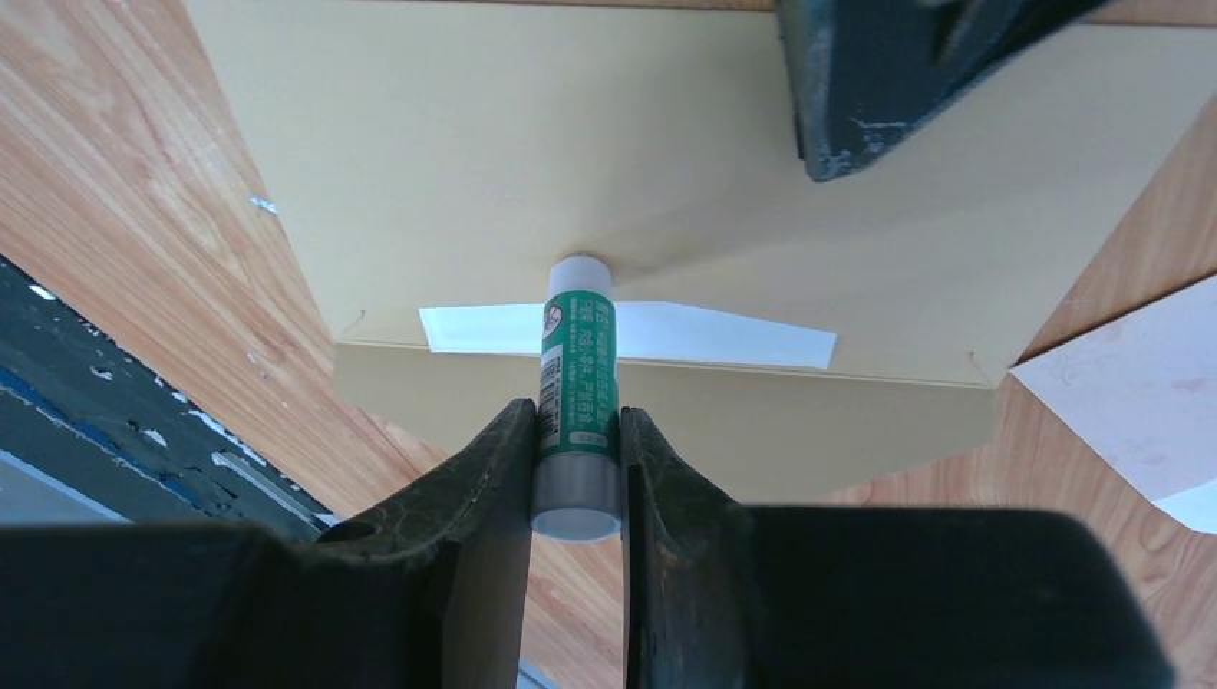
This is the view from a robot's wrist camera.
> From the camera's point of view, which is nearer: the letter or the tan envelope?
The tan envelope
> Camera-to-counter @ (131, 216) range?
~7.1 inches
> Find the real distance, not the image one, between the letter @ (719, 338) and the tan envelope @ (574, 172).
~2.8 inches
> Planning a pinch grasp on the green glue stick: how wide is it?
~0.7 inches
